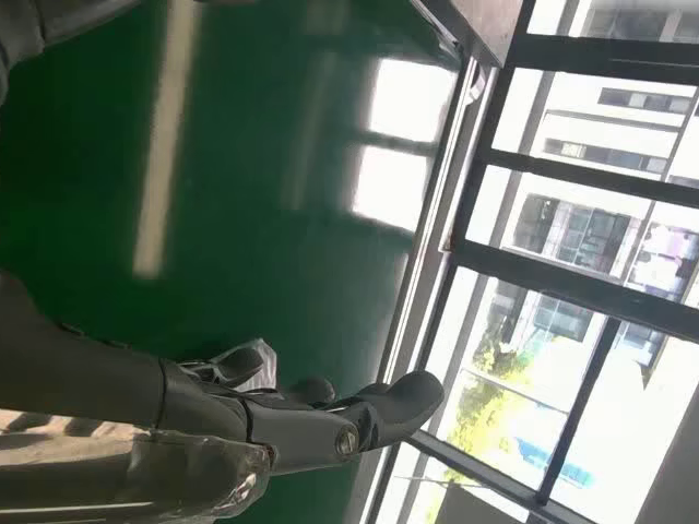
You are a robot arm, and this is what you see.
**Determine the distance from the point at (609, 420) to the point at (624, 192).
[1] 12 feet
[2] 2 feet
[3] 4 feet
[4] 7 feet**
3

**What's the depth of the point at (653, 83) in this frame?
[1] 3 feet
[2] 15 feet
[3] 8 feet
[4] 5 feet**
3

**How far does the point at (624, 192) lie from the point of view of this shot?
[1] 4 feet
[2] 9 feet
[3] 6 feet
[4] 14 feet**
2

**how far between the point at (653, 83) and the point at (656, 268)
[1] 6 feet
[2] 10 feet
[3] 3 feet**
3

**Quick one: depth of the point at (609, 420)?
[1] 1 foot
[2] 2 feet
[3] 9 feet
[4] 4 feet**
3

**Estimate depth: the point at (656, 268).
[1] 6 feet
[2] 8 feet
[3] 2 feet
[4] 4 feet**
2

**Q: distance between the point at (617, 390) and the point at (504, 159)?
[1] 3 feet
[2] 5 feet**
2

